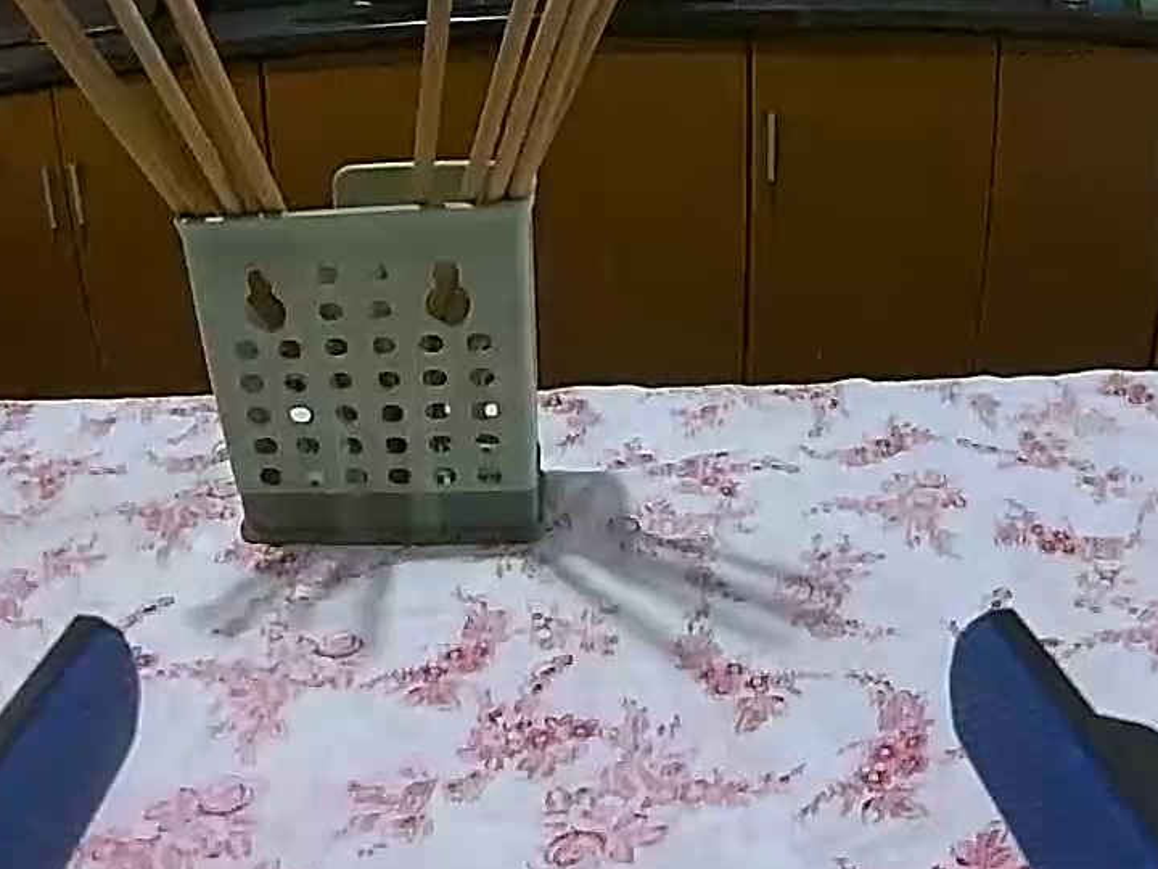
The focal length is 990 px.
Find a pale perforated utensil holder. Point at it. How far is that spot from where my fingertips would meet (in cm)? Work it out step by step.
Where the fingertips would meet: pixel (554, 626), depth ≈ 12.9 cm
Pale perforated utensil holder: pixel (370, 330), depth ≈ 37.0 cm
Ahead = object depth - fingertip depth = 37.0 - 12.9 = 24.1 cm
Right of the fingertips ≈ -6.8 cm
Down from the fingertips ≈ -4.5 cm
Straight-line distance = √(ahead² + right² + down²) = √(24.1² + (-6.8)² + (-4.5)²) = 25.4 cm
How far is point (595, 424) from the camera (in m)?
0.50
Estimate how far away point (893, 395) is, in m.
0.52
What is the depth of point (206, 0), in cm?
197.3
